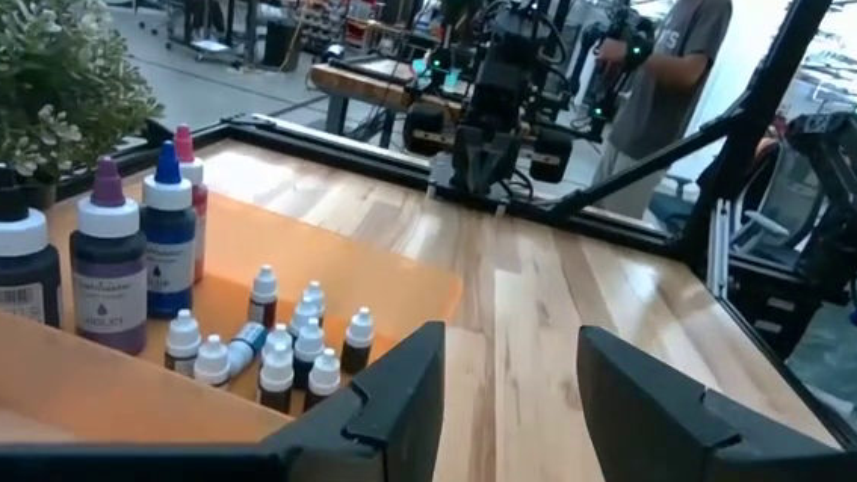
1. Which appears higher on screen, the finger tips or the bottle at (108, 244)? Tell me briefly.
In the image, the bottle at (108, 244) appears higher than the finger tips.
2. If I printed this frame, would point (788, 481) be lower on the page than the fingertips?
Yes.
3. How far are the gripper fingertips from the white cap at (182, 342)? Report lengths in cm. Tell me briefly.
Close to 22.9 cm.
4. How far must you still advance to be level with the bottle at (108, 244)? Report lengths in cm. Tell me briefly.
Close to 15.3 cm.
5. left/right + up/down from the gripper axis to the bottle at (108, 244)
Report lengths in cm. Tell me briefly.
Shift 21.0 cm left and 2.4 cm down.
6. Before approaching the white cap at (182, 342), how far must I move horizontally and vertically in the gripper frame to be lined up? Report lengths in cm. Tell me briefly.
The gripper should go 17.0 cm left and 7.4 cm down.
